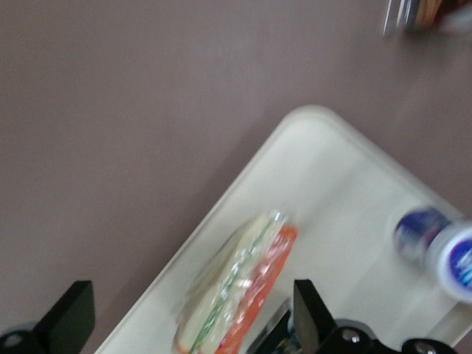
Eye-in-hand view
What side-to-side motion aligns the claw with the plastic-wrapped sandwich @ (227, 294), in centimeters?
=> My estimate is 1.7cm to the right.
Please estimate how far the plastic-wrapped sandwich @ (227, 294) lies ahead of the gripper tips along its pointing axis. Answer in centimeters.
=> 12.5cm forward.
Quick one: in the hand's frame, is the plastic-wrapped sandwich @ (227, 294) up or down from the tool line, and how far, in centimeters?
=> The gripper should go 7.1cm down.
